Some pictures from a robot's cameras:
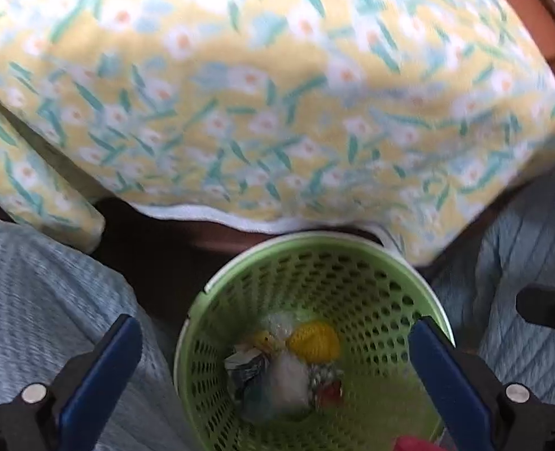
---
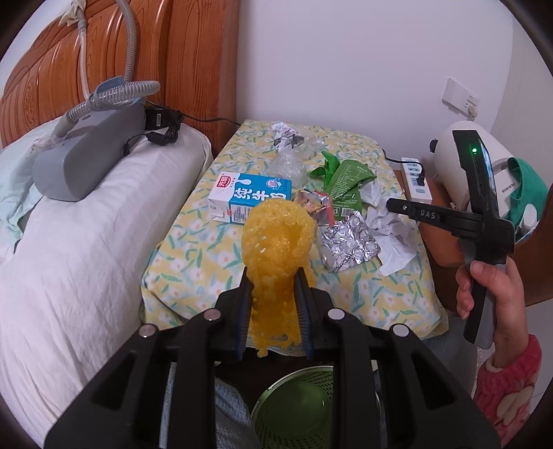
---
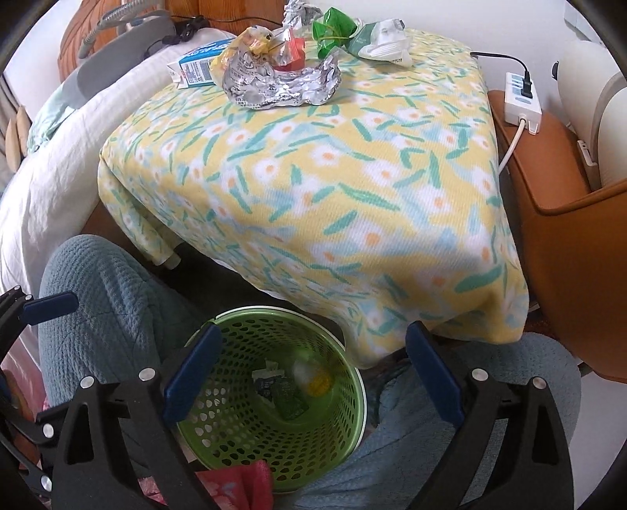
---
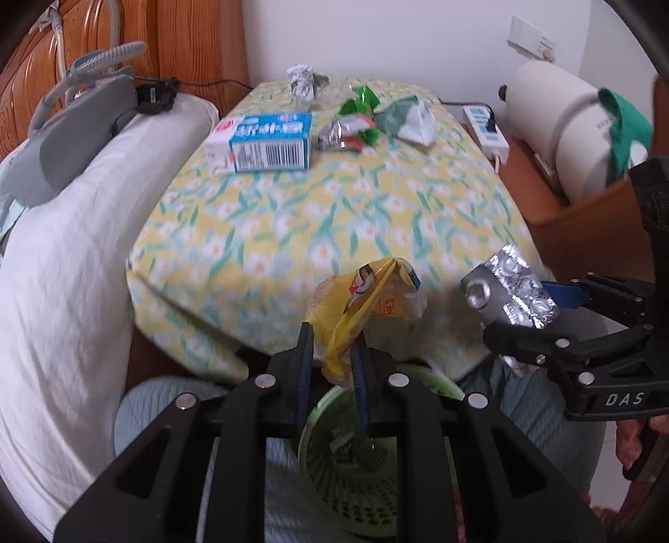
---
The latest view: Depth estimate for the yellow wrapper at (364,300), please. 4.3 in
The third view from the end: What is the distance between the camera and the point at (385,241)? 10.7 in
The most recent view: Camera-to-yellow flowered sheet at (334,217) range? 8.2 in
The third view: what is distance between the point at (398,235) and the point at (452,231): 1.0 in
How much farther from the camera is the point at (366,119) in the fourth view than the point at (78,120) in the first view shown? 2.4 in
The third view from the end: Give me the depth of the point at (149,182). 11.1 in
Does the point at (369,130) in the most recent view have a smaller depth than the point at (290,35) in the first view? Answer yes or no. no
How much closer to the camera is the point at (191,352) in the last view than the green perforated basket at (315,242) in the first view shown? 3.6 in
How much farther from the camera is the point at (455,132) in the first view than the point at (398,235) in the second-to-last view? 3.4 in
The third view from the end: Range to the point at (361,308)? 8.7 in
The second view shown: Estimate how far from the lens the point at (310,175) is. 15.2 in
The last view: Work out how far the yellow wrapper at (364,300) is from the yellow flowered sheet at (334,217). 4.5 in
